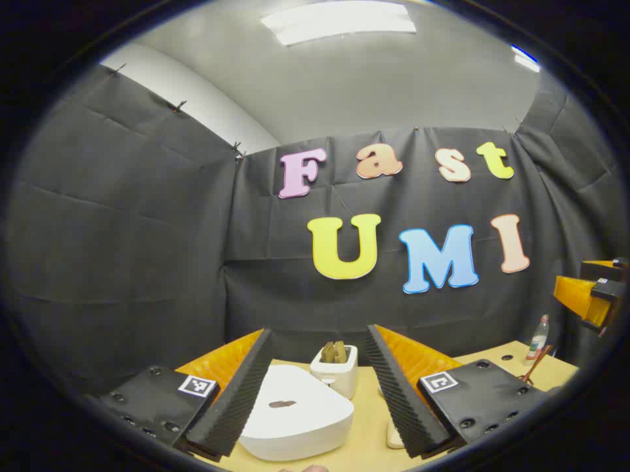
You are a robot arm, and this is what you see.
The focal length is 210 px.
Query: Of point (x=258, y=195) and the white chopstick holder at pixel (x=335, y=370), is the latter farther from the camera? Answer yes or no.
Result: no
